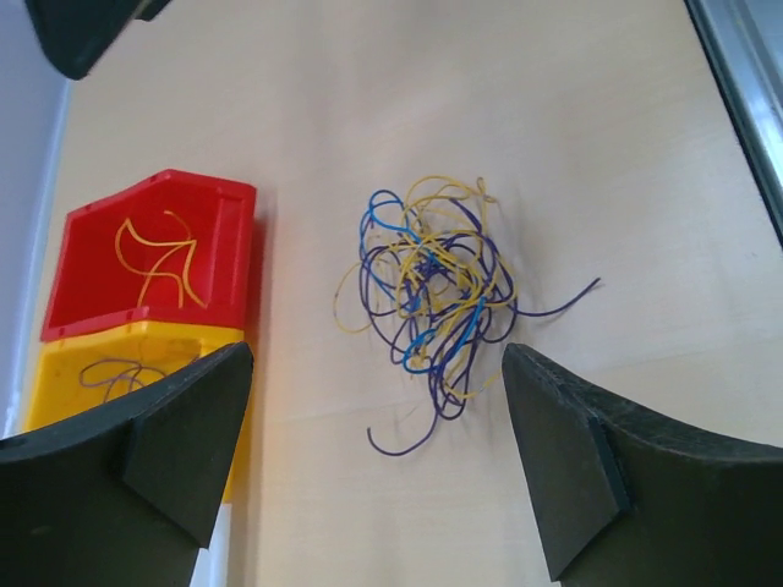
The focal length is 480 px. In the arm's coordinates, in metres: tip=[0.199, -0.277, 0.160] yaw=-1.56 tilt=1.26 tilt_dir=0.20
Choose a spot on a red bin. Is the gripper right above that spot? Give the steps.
Red bin: at (155, 251)
Going straight down, the gripper lands at: (516, 400)
Gap right in the image ~ -0.332 m
Gap up in the image ~ 0.160 m
Image right, in the arm's axes = (cos(yaw), sin(yaw)) = (cos(-1.56), sin(-1.56)) = (0.011, -1.000)
Image up, in the arm's axes = (-sin(yaw), cos(yaw)) = (1.000, 0.011)
Move = gap right * image right + gap up * image up = -0.332 * (0.011, -1.000) + 0.160 * (1.000, 0.011) = (0.156, 0.334) m
New position = tip + move = (0.199, -0.277) + (0.156, 0.334) = (0.355, 0.057) m
Length of the move = sqrt(0.156**2 + 0.334**2) = 0.369 m
Lined up (within 0.02 m)? 0.369 >= 0.02, so no
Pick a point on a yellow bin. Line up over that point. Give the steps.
Yellow bin: at (86, 372)
Going straight down, the gripper lands at: (516, 400)
Gap right in the image ~ -0.347 m
Gap up in the image ~ 0.038 m
Image right, in the arm's axes = (cos(yaw), sin(yaw)) = (cos(-1.56), sin(-1.56)) = (0.011, -1.000)
Image up, in the arm's axes = (-sin(yaw), cos(yaw)) = (1.000, 0.011)
Move = gap right * image right + gap up * image up = -0.347 * (0.011, -1.000) + 0.038 * (1.000, 0.011) = (0.034, 0.347) m
New position = tip + move = (0.199, -0.277) + (0.034, 0.347) = (0.233, 0.070) m
Length of the move = sqrt(0.034**2 + 0.347**2) = 0.349 m
Lined up already (within 0.02 m)? 0.349 >= 0.02, so no
